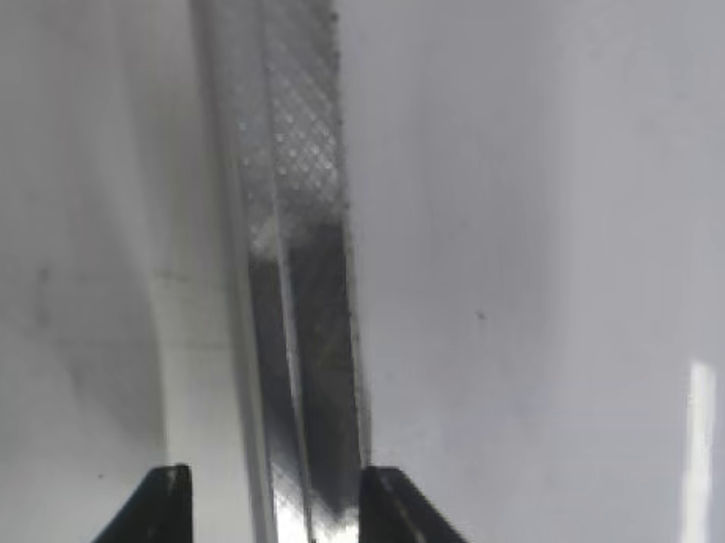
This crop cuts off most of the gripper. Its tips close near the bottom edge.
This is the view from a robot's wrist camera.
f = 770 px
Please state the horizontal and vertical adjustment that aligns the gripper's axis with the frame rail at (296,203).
0.2 inches right, 1.8 inches up.
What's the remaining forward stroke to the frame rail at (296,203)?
Approximately 0.7 inches.
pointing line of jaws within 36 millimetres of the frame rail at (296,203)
No.
